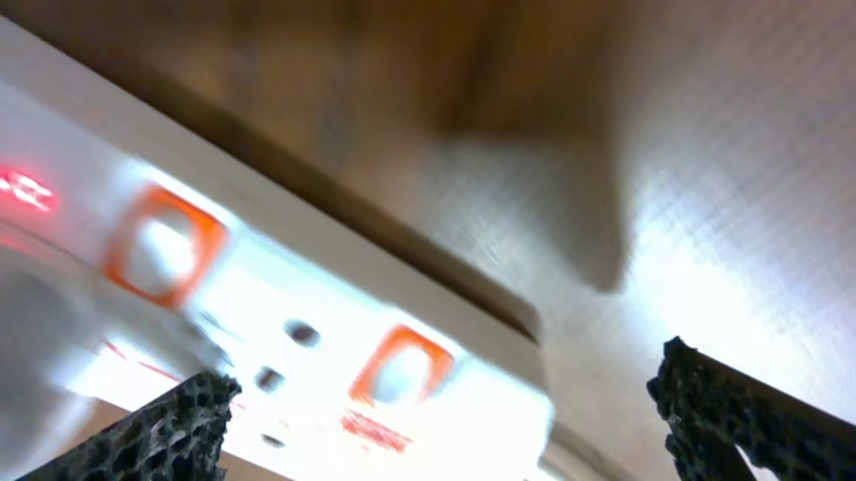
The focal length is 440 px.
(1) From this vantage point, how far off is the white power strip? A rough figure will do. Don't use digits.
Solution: nine centimetres
